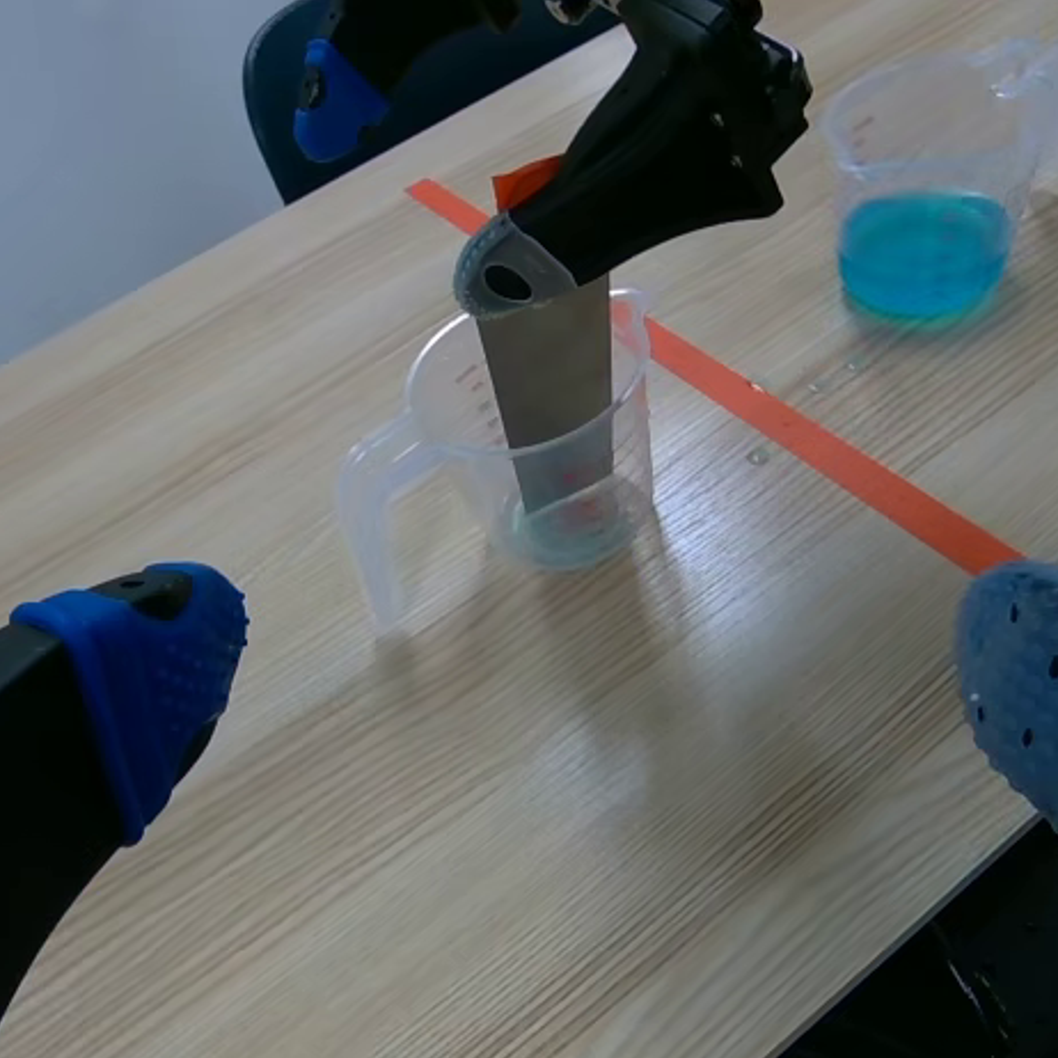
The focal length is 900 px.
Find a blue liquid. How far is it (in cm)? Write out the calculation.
Pixel: (921, 255)
Endpoints: (841, 255), (1008, 255)
Apparent size = 1008 − 841 = 167 px
True size ≈ 7.3 cm
Depth = focal length × true size ÷ apparent size = 900 × 7.3 ÷ 167 = 39.3 cm
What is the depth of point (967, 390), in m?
0.395
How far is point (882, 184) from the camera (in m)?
0.384
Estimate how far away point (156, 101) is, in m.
1.104
